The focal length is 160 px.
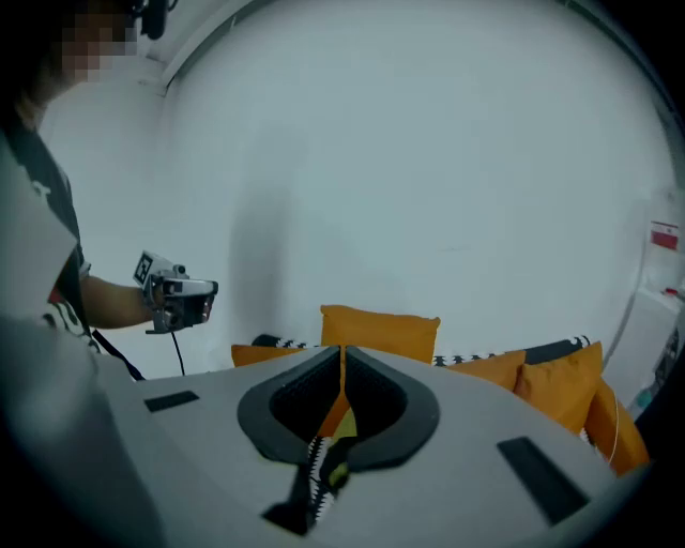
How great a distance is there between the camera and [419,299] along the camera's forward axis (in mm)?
463

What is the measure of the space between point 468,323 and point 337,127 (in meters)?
0.734

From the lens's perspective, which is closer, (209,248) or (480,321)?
(480,321)

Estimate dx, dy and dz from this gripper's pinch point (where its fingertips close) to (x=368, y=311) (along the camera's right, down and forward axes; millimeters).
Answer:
(85, 78, 388)

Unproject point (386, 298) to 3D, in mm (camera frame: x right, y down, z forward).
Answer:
(134, 87, 491)

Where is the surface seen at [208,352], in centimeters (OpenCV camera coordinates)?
(-101.9, 62.2, 92.8)

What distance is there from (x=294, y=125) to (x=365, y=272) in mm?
547

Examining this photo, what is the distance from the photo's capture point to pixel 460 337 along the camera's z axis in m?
0.448

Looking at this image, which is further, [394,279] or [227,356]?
[227,356]

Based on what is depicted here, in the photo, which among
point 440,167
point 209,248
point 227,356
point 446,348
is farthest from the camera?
point 227,356

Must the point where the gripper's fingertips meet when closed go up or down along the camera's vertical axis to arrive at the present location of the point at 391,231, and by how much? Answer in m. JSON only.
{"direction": "up", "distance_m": 0.161}

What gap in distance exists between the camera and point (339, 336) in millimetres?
450

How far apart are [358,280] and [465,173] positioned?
440 millimetres

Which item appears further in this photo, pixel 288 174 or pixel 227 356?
pixel 227 356

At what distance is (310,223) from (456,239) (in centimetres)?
43.4

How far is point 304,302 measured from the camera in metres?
0.591

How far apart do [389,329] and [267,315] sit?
52.9cm

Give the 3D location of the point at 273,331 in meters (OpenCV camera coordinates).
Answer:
(-0.327, 0.285, 0.693)

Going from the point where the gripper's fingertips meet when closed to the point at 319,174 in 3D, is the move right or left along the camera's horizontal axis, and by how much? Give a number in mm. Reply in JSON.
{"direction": "left", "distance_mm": 67}

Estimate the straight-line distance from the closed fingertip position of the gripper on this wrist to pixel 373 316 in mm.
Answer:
395

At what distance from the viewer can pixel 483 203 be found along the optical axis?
13.52 inches

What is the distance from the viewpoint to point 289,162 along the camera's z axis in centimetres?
46.6

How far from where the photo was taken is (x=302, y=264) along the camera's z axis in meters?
0.550

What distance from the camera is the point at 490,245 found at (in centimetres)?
36.3

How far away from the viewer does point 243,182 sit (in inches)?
21.24

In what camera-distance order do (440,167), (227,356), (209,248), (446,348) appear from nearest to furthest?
(440,167) → (446,348) → (209,248) → (227,356)

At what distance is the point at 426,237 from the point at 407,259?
8.3cm
